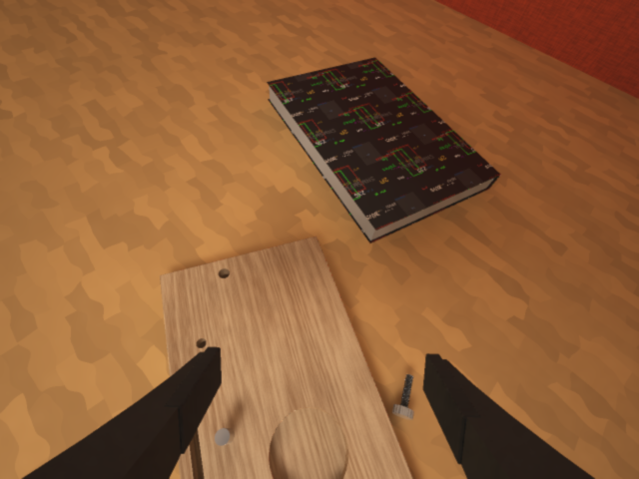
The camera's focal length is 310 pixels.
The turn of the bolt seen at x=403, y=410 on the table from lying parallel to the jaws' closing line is 72°.
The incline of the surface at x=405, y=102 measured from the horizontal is 0°.
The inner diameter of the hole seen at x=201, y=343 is 0.6 cm.
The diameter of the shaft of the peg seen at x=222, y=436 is 0.7 cm.
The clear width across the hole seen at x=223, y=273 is 0.8 cm.
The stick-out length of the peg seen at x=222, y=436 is 1.6 cm.
